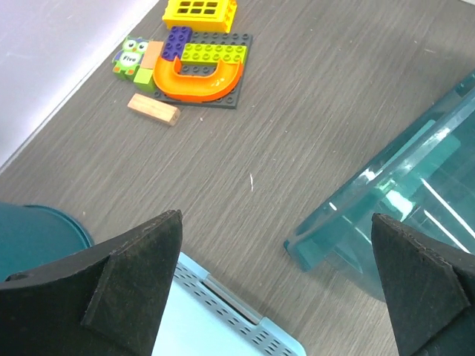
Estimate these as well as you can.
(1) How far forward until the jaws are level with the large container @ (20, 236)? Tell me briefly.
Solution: Roughly 8.2 centimetres ahead of the tips.
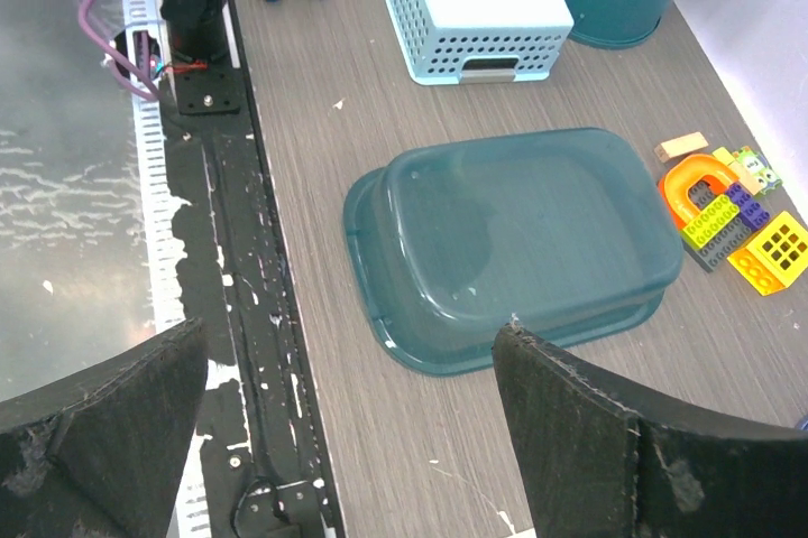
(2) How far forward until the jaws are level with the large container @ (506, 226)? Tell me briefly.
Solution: Roughly 25.8 centimetres ahead of the tips.
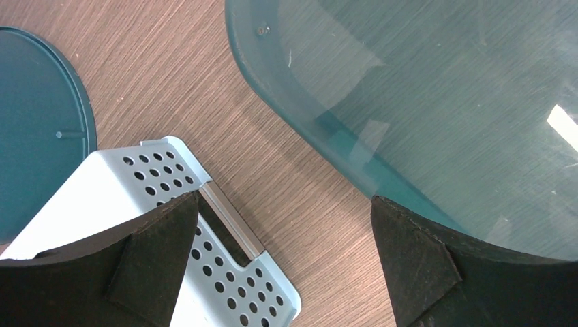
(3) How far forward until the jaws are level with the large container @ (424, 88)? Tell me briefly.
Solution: Roughly 10.2 centimetres ahead of the tips.
